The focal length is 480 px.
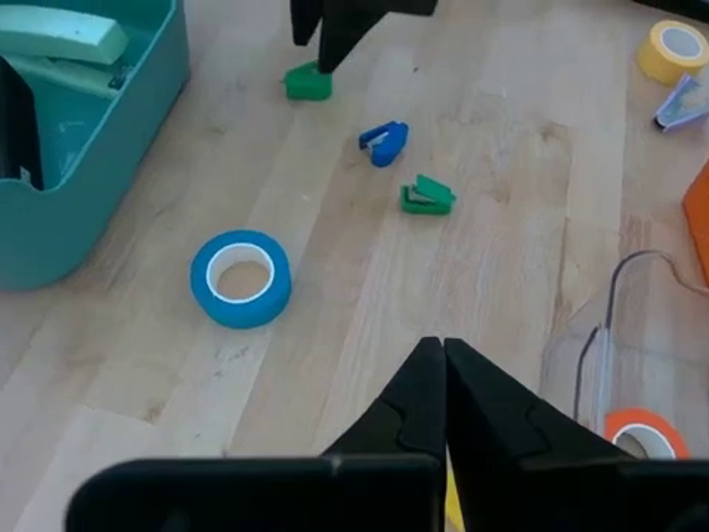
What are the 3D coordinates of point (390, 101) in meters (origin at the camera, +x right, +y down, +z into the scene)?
(0.032, -0.142, 0.412)

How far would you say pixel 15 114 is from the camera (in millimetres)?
352

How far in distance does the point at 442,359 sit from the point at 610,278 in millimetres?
318

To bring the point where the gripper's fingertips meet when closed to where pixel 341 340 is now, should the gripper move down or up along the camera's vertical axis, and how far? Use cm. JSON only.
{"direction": "down", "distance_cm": 3.0}

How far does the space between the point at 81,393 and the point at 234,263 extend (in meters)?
0.119

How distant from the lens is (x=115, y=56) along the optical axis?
0.359m

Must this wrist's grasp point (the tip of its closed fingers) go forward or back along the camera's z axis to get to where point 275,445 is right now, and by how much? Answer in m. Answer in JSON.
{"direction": "forward", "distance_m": 0.186}

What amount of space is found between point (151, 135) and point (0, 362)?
0.583 ft

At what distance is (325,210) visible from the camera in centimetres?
36.4

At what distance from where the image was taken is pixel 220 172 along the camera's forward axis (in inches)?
14.69

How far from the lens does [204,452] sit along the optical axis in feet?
0.954

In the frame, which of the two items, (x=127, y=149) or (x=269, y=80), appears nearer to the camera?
(x=127, y=149)

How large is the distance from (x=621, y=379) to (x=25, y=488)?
37.5 cm

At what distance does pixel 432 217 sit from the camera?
36.6 cm

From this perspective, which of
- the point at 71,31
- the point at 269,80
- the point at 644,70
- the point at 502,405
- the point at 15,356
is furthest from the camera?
the point at 644,70

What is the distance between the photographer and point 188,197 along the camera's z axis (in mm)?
362

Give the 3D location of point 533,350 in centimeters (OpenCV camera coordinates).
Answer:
(12.6, 6.0, 32.6)

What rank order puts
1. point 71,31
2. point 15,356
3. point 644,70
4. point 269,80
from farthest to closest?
point 644,70 > point 269,80 > point 71,31 > point 15,356

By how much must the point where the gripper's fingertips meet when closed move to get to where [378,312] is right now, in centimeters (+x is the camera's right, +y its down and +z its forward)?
(-0.2, 1.2, 22.4)

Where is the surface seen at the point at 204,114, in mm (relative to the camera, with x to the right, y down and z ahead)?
(-119, -121, 395)

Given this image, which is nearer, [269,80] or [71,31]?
[71,31]

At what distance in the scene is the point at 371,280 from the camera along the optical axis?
342 mm

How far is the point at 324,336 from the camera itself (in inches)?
12.73

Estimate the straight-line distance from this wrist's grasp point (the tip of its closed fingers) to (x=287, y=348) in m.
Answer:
0.223

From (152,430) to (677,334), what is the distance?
367 millimetres

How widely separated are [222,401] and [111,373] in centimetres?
7.1

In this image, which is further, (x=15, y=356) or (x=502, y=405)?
(x=15, y=356)
